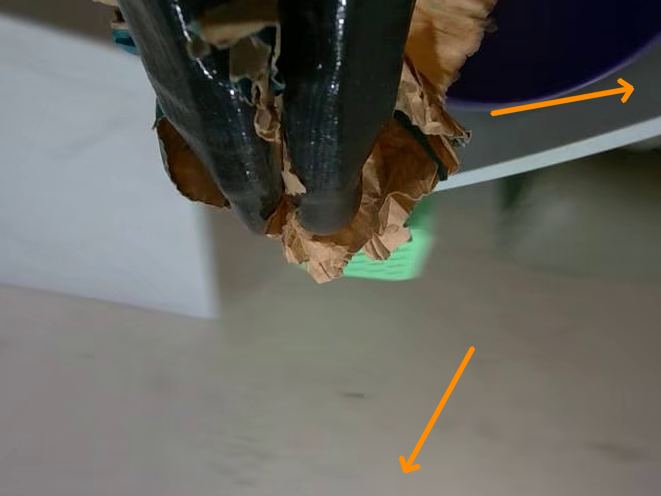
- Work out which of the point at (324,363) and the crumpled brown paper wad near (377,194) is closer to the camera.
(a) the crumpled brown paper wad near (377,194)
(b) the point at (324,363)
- (a)
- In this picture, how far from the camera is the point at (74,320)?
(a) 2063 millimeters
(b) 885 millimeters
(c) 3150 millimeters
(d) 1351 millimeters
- (b)
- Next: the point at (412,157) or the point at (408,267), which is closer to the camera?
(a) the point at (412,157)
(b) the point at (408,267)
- (a)
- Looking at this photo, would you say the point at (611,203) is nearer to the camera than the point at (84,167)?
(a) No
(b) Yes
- (a)
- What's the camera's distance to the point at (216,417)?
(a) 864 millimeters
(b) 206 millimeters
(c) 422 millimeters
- (a)
